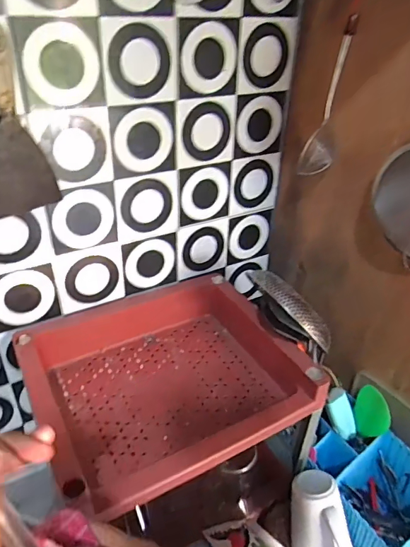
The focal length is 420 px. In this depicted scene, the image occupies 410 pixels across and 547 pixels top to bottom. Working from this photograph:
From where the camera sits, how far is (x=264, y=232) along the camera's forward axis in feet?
2.625

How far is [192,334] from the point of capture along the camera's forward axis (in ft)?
2.418

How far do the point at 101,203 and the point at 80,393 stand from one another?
0.279 metres

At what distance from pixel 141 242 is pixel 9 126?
0.261m

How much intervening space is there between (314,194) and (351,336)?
0.803 feet

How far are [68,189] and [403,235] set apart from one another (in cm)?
44.2

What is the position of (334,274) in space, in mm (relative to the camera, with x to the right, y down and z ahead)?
(217, 2, 711)

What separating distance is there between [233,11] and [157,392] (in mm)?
542

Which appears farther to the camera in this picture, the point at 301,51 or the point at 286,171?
the point at 286,171

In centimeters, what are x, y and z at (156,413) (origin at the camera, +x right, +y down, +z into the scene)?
(-6.9, 19.8, 60.3)

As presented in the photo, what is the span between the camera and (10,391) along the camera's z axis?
679 millimetres

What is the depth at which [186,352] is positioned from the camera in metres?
0.705

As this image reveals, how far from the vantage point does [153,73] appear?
0.554 meters

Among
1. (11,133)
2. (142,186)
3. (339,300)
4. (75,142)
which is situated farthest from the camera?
(339,300)

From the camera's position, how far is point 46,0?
45.1 cm

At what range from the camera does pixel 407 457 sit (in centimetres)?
63.4

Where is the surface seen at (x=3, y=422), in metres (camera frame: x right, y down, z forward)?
(-0.330, 0.245, 0.696)

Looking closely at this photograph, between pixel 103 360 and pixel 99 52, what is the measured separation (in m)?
0.440

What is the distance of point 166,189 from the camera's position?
648 millimetres

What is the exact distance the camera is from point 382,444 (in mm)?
679

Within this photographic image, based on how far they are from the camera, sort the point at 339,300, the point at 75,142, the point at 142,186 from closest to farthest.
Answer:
the point at 75,142, the point at 142,186, the point at 339,300

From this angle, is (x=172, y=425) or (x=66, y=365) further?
(x=66, y=365)
